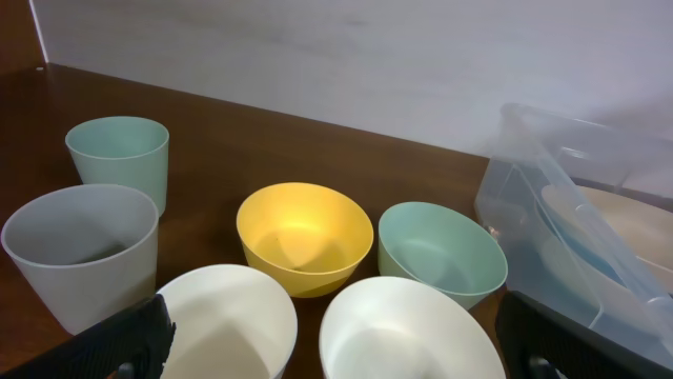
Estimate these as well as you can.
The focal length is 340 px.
### From the fingertips, how would one move along the gripper's axes to arrive at the white bowl near (401, 333)?
To get to the white bowl near (401, 333): 5.1 centimeters right, 14.8 centimeters down and 12.2 centimeters forward.

### Given the gripper's current pointing direction, how far ahead of the fingertips is the yellow bowl near (305, 226)?
Something like 23.5 centimeters.

### right shift needed to reach the yellow bowl near (305, 226)? Write 1 for yes and 0 for no.
0

